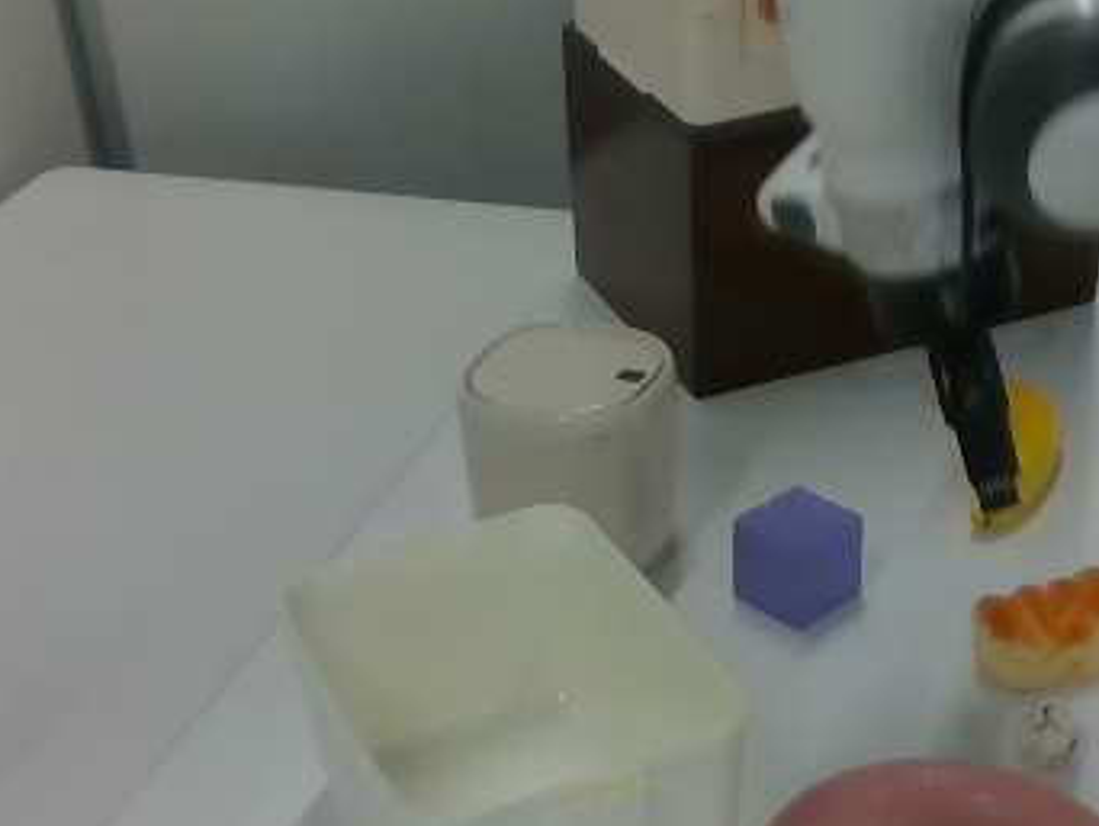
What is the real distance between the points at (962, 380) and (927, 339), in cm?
2.9
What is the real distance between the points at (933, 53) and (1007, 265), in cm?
15.0
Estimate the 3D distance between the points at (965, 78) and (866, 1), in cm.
7.1
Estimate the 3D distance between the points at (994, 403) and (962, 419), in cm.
1.8
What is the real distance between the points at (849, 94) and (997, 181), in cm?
9.2
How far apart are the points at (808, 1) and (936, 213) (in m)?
0.13
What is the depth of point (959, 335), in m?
1.01
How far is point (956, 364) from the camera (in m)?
1.02
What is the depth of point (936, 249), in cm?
95.7
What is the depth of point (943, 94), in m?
0.90
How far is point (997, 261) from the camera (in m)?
0.99
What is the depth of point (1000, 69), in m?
0.83
